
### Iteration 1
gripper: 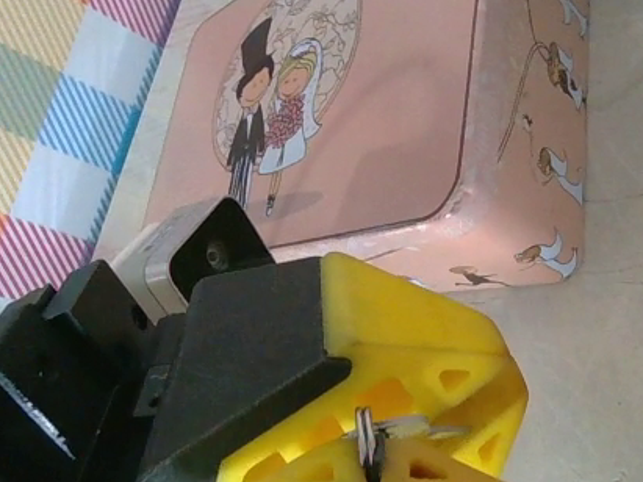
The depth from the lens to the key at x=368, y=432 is 86 mm.
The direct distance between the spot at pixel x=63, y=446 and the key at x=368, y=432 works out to 61 mm.

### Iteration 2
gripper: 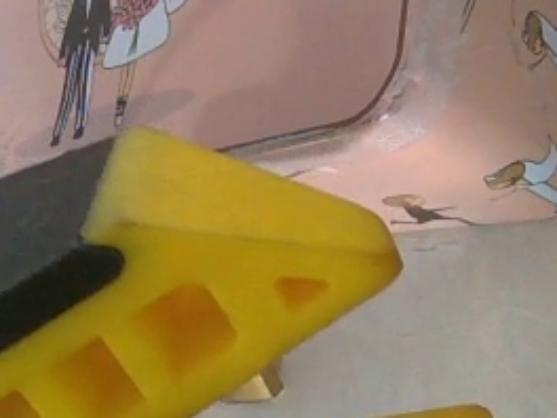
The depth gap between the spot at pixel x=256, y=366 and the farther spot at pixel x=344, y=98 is 97 mm.
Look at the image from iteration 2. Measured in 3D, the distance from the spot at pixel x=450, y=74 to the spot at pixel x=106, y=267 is 125 mm.
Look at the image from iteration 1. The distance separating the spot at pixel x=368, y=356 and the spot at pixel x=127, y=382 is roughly 60 mm.

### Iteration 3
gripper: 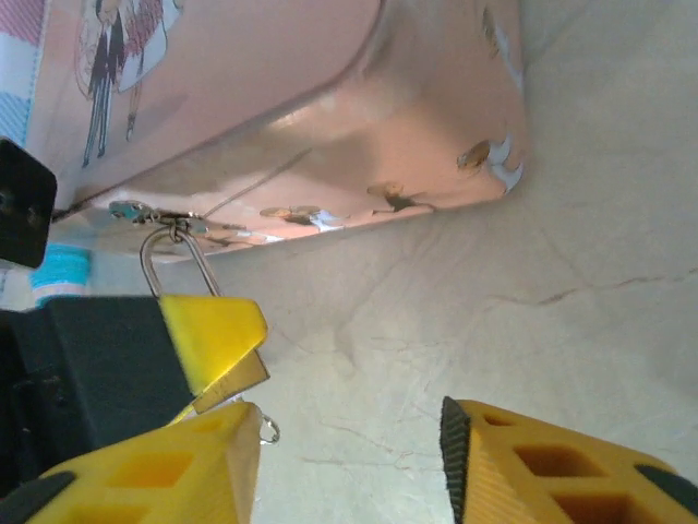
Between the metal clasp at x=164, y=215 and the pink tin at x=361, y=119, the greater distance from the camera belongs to the metal clasp.
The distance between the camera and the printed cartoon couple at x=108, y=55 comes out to 186 mm.
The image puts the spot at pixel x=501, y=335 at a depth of 151 mm.

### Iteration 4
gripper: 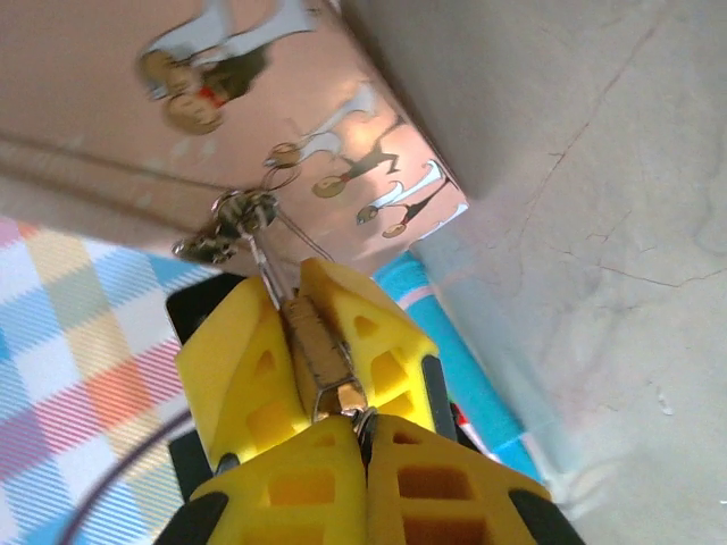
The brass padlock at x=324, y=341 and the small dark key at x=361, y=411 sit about 16 mm from each other.
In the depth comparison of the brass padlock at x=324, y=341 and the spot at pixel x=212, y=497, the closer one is the spot at pixel x=212, y=497.
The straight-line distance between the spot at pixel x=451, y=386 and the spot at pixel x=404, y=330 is 271 mm.
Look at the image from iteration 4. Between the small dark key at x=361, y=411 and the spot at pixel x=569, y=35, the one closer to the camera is the small dark key at x=361, y=411.
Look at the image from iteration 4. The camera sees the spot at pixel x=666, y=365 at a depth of 141 mm.
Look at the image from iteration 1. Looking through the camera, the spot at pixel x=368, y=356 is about 102 mm away.
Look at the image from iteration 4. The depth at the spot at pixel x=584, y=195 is 141 mm.
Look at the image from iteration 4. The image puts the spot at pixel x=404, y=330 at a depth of 106 mm.
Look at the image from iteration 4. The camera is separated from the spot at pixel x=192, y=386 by 102 mm.
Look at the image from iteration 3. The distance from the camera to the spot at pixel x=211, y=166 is 129 mm.
